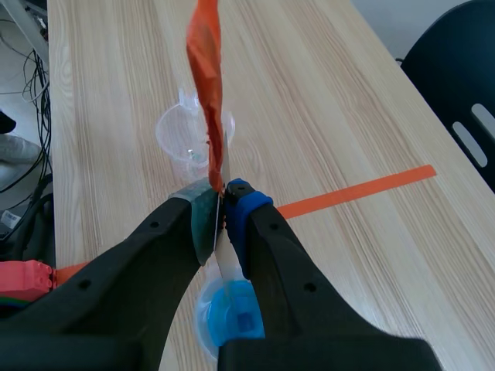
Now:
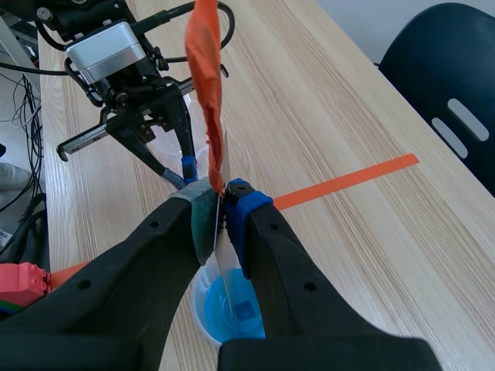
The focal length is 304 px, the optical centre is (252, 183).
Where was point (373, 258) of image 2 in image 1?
[380, 274]
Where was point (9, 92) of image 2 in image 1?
[19, 64]
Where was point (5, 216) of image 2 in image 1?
[15, 192]
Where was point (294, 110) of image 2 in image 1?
[309, 109]
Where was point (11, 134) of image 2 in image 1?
[21, 106]
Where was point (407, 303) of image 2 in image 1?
[411, 323]
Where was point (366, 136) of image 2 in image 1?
[383, 143]
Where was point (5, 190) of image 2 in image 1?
[14, 163]
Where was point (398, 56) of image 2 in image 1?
[424, 54]
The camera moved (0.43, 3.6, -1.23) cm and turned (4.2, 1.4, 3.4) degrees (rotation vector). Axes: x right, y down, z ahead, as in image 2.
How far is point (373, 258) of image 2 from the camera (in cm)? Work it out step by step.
In image 1: (380, 274)
Lens distortion: small
Corrected for the turn = (380, 274) rotated by (-4.2, -1.4, -3.4) degrees = (380, 290)
Parallax in y = 290 - 258 = 32 px
Pixels from centre = 290 - 183 = 107 px
Depth = (focal length * move down - pixels from centre * move ahead) / parallax = (304 * 3.6 - 107 * (-1.23)) / 32 = (1094.4 - (-131.61)) / 32 = 1226.01 / 32 = 38.3 cm
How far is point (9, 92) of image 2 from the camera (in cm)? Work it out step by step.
In image 1: (19, 64)
Lens distortion: too large to triangulate
Estimated depth: about 133.1 cm
